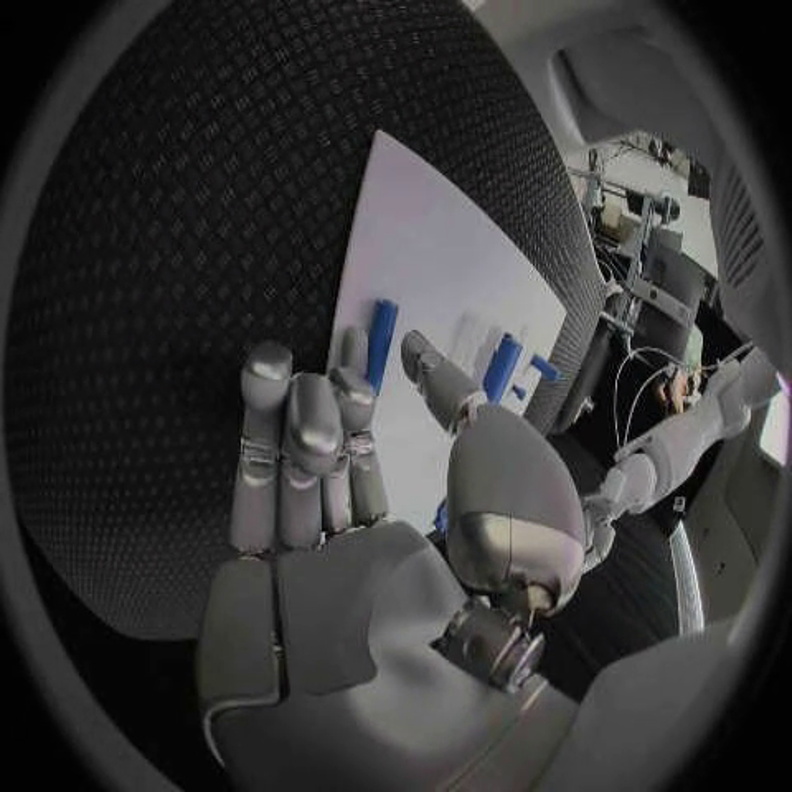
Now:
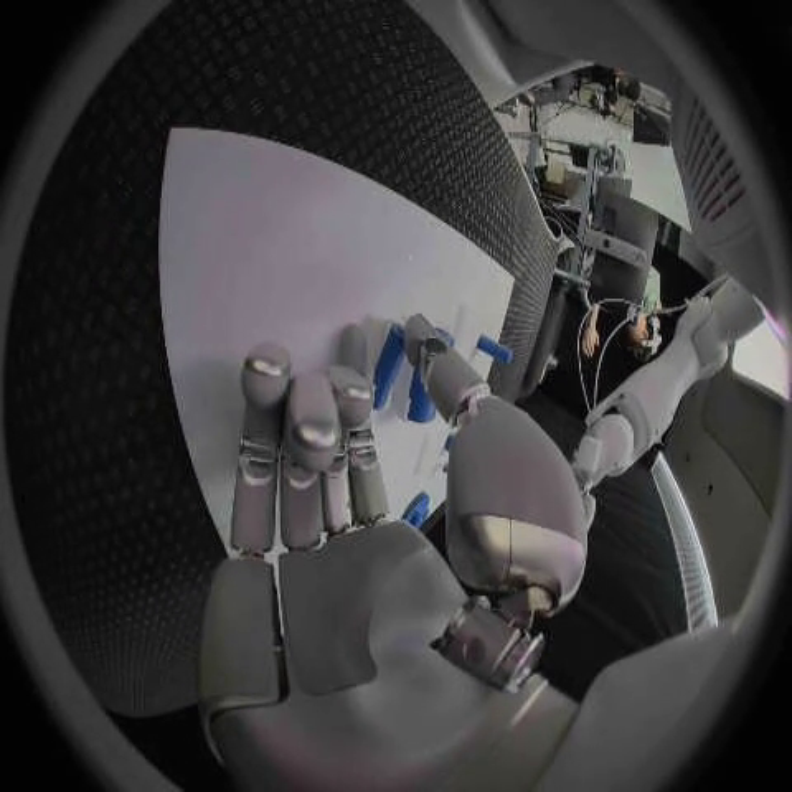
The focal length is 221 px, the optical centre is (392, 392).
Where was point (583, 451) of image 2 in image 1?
[609, 483]
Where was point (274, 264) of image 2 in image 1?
[419, 254]
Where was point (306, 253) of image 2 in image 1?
[438, 253]
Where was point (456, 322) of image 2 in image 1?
[517, 336]
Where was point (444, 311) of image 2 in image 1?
[511, 324]
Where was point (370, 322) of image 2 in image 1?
[464, 317]
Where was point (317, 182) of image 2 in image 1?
[452, 206]
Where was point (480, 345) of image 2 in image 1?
[533, 362]
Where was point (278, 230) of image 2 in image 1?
[425, 231]
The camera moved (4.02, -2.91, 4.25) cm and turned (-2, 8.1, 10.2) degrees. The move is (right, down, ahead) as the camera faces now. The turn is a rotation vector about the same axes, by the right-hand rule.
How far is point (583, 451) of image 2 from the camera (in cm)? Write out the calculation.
Match in image 1: (609, 483)
Lens distortion: too large to triangulate
Depth by eye ≈ 30.1 cm
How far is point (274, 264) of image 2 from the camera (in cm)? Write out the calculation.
Match in image 1: (419, 254)
Lens distortion: too large to triangulate
Depth by eye ≈ 8.8 cm
